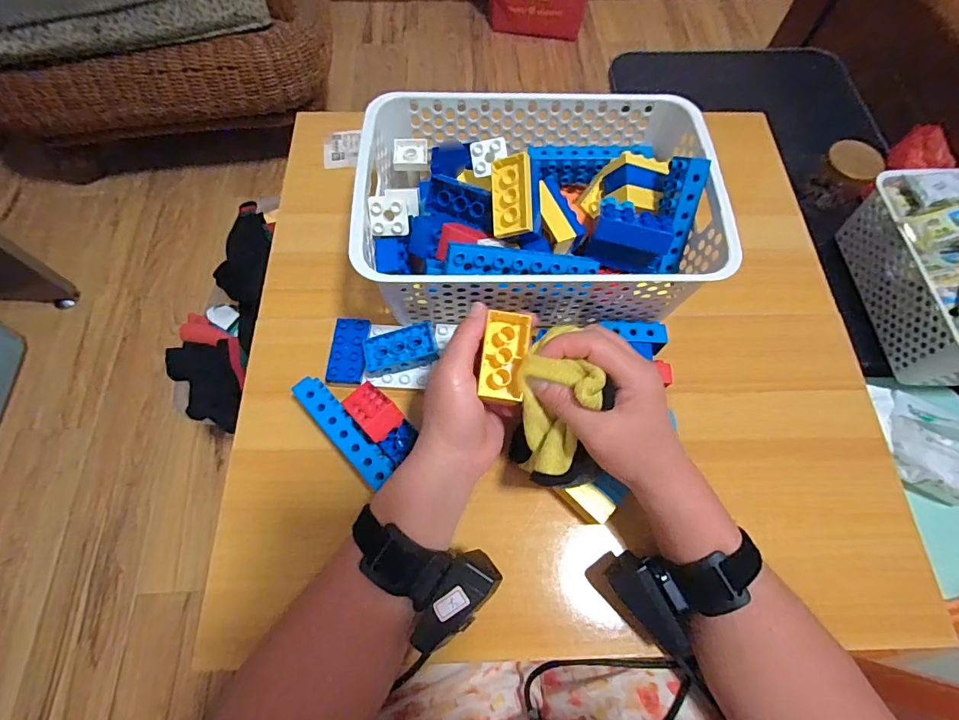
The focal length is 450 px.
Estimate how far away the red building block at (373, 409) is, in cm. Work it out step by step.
Edges: (355, 389), (392, 431)
True span ≈ 4.8 cm
Span in the image = √((392 - 355)² + (431 - 389)²) = 56 px
Distance = focal length · true span / span in the image = 450 · 4.8 / 56 = 38.6 cm
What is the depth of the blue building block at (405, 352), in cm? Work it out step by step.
Edges: (364, 359), (435, 340)
True span ≈ 6.8 cm
Span in the image = √((435 - 364)² + (359 - 340)²) = 73 px
Distance = focal length · true span / span in the image = 450 · 6.8 / 73 = 41.9 cm
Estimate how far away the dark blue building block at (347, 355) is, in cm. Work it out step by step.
Edges: (352, 318), (342, 384)
True span ≈ 6.2 cm
Span in the image = √((352 - 342)² + (384 - 318)²) = 67 px
Distance = focal length · true span / span in the image = 450 · 6.2 / 67 = 41.6 cm
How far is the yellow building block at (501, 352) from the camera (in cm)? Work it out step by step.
Edges: (510, 311), (498, 403)
True span ≈ 6.7 cm
Span in the image = √((510 - 498)² + (403 - 311)²) = 93 px
Distance = focal length · true span / span in the image = 450 · 6.7 / 93 = 32.4 cm
